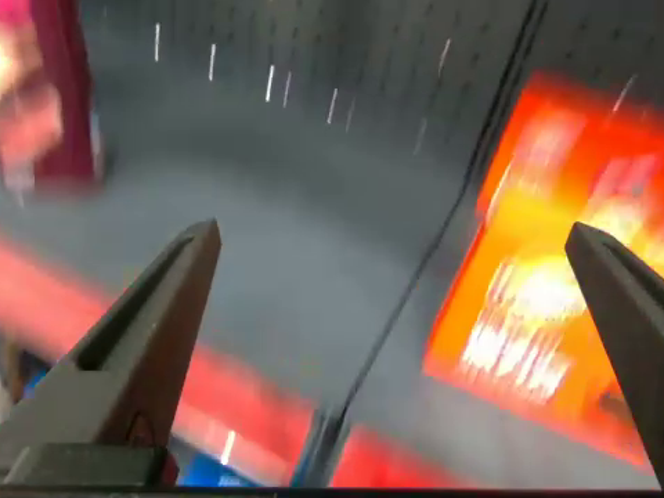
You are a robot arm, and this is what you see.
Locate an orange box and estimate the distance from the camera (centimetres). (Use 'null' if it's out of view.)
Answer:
<533, 298>, 19.7cm
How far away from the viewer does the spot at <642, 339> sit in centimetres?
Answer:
About 8.5cm from the camera.
